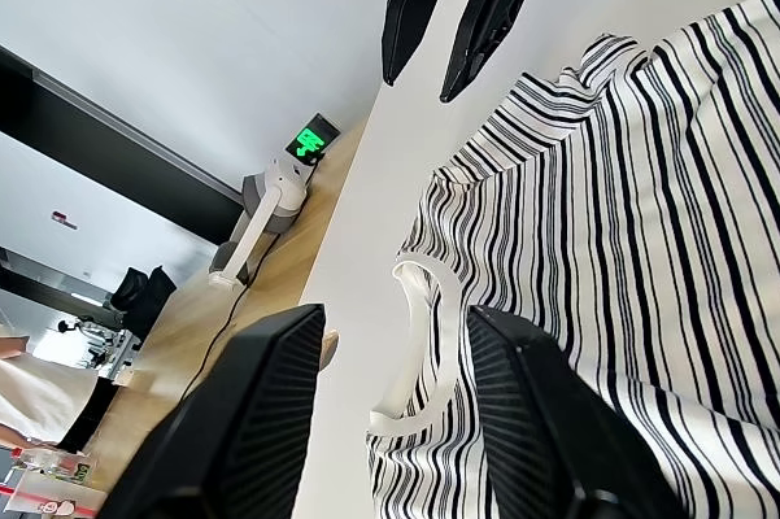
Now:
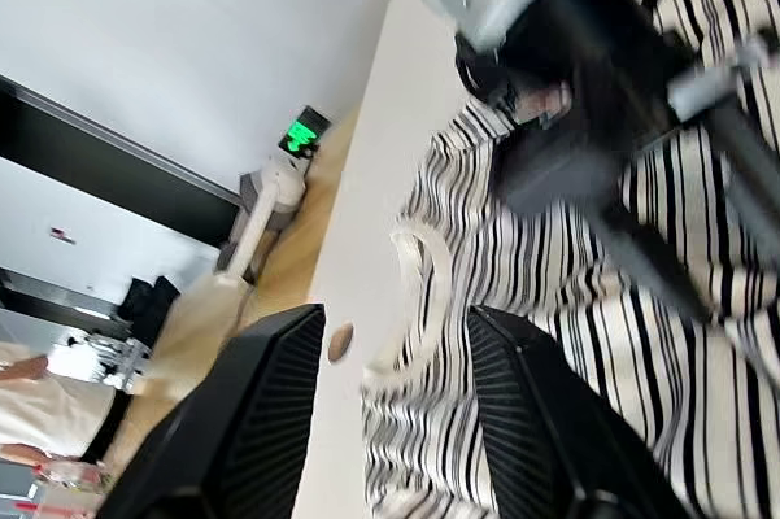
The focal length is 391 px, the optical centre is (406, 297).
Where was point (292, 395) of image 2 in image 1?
on the gripper
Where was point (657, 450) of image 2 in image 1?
hidden
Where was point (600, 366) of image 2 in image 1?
hidden
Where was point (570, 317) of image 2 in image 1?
hidden
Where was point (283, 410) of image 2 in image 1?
on the gripper
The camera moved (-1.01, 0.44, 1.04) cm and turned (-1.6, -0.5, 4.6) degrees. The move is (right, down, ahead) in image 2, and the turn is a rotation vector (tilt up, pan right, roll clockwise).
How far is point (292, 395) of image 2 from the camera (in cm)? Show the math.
In image 1: it moves with the camera, so can't triangulate
Depth: about 7.8 cm
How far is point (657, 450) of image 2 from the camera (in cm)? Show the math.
In image 1: hidden, so can't triangulate
Depth: about 15.0 cm
